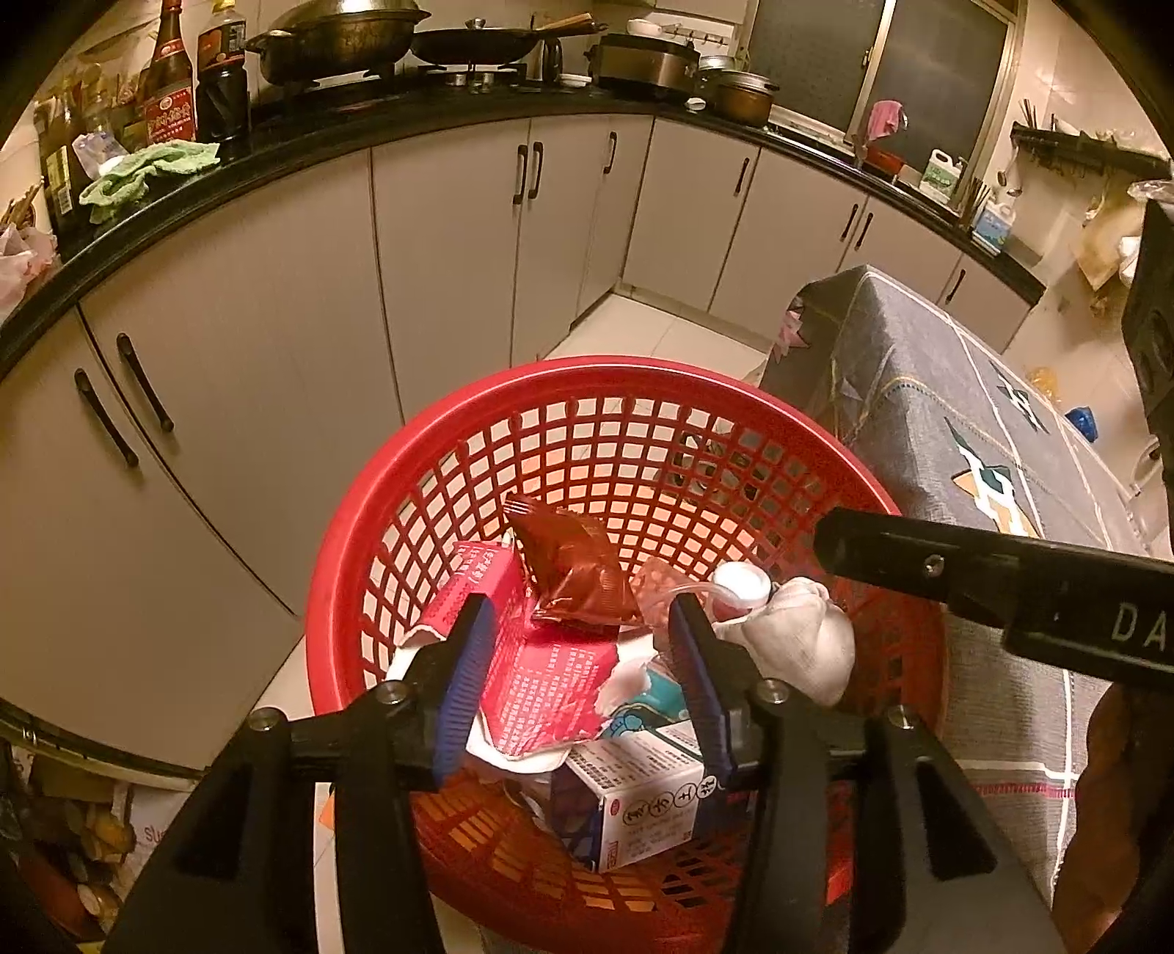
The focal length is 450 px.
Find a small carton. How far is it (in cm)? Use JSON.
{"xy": [646, 800], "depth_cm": 11.1}
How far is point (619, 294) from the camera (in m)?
1.658
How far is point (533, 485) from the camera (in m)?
0.210
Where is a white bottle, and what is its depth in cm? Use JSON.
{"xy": [741, 588], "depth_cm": 19.5}
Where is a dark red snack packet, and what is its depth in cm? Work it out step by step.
Position in the image: (569, 569)
Edges: (529, 571), (614, 547)
Apparent size = sqrt((614 - 529)^2 + (571 - 547)^2) = 88 px
True size: about 3.6 cm
Depth = focal length * true size / apparent size = 450 * 3.6 / 88 = 18.4 cm
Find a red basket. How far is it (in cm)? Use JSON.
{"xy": [366, 557], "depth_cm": 12.4}
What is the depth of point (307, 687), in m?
0.676
